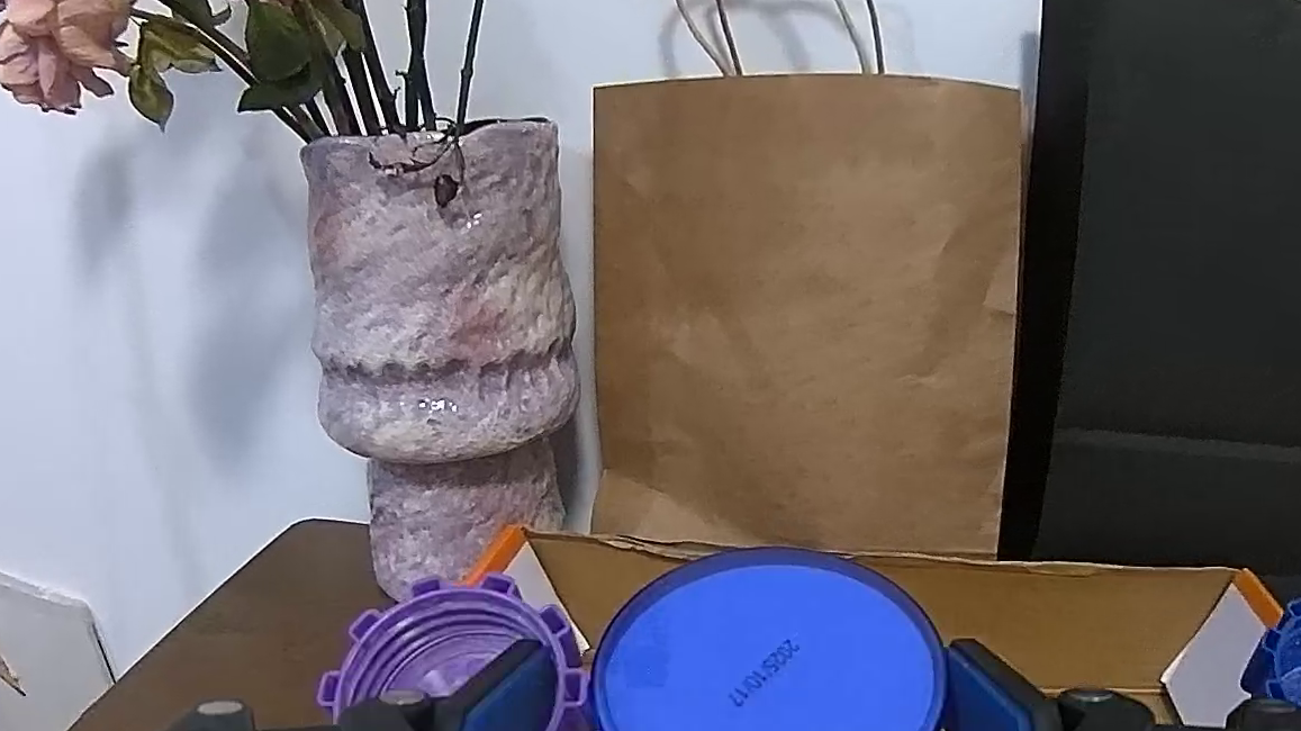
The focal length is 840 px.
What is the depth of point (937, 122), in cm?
33.9
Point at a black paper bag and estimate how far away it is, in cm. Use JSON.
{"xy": [1284, 307], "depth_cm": 29.9}
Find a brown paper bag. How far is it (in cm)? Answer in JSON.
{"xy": [806, 307], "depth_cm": 36.9}
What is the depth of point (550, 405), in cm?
37.8
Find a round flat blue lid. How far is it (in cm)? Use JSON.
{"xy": [769, 695], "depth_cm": 13.8}
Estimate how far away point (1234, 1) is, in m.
0.265
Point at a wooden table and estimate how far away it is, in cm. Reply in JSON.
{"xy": [227, 633], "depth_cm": 37.1}
